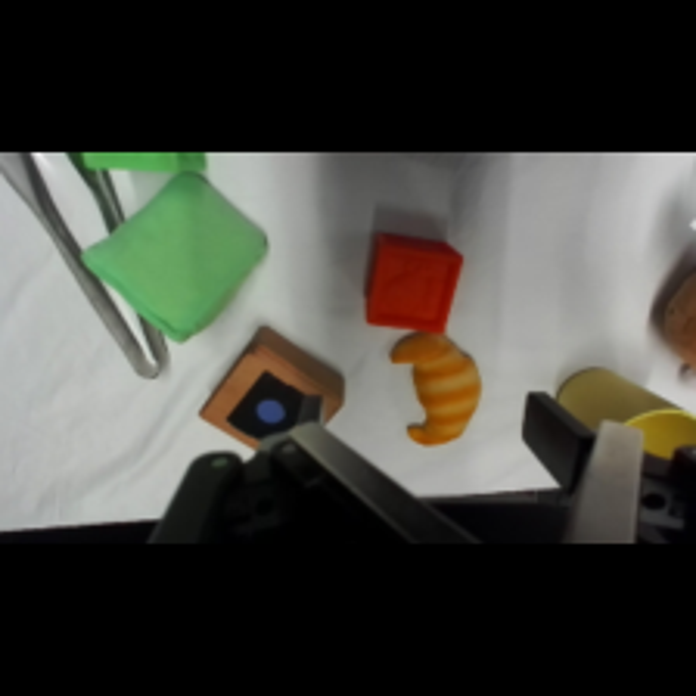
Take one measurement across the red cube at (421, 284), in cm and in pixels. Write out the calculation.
Physical size ≈ 5.8 cm
Opposite edges: (371, 277), (454, 290)
Apparent size = √((454 - 371)² + (290 - 277)²) = 84 px
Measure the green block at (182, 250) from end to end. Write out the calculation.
Physical size ≈ 9.8 cm
Opposite edges: (131, 306), (226, 204)
Apparent size = √((226 - 131)² + (306 - 204)²) = 139 px
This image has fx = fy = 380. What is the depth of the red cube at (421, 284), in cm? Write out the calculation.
Distance = focal length × physical size / apparent size = 380 × 5.8 / 84 = 26.2 cm
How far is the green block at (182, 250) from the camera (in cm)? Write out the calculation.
Distance = focal length × physical size / apparent size = 380 × 9.8 / 139 = 26.8 cm
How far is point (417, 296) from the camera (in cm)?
26.2
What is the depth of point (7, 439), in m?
0.37
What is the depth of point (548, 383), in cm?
34.2
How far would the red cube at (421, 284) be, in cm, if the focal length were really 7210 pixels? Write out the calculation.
Distance = focal length × physical size / apparent size = 7210 × 5.8 / 84 = 497.8 cm
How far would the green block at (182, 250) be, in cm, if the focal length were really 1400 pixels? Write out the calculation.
Distance = focal length × physical size / apparent size = 1400 × 9.8 / 139 = 98.7 cm
